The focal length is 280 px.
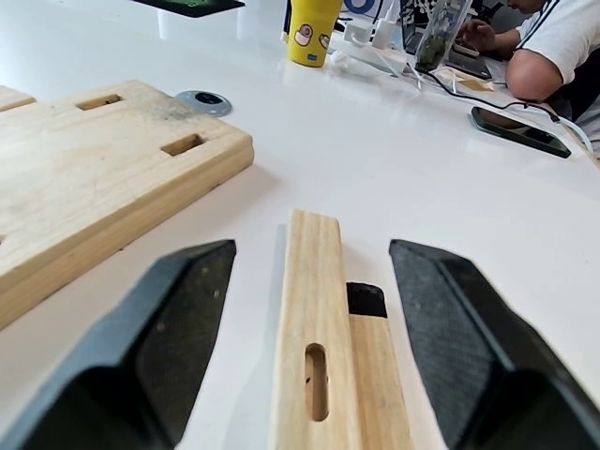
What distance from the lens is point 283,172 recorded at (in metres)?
0.259

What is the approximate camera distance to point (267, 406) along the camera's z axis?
130 millimetres

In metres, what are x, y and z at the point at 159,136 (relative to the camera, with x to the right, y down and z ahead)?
(-0.107, -0.075, 0.210)

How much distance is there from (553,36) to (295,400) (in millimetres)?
891

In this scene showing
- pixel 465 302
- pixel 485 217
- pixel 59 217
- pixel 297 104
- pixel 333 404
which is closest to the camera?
pixel 465 302

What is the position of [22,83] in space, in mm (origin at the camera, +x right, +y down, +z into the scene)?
(-271, -148, 267)

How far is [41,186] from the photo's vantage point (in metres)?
0.156

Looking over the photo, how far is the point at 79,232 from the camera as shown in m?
0.141

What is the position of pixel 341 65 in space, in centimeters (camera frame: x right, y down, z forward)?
(6.8, -32.4, 53.3)

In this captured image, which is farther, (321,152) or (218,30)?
(218,30)

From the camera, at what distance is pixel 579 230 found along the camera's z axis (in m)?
0.304

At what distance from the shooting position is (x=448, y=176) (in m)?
0.324

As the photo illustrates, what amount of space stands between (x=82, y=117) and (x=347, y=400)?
252 mm

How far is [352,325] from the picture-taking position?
0.148 meters

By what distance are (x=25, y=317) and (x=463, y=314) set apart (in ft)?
0.588

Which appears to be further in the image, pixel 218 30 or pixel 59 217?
pixel 218 30

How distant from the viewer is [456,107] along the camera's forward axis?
51.2 cm

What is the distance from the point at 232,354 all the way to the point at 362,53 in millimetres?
605

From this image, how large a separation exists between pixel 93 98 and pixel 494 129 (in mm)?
524

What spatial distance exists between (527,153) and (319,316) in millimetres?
467

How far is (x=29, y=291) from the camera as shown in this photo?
0.426 ft

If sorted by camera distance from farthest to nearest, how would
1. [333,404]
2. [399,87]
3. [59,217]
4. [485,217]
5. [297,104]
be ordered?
[399,87] → [297,104] → [485,217] → [59,217] → [333,404]

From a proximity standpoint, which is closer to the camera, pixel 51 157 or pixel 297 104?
pixel 51 157
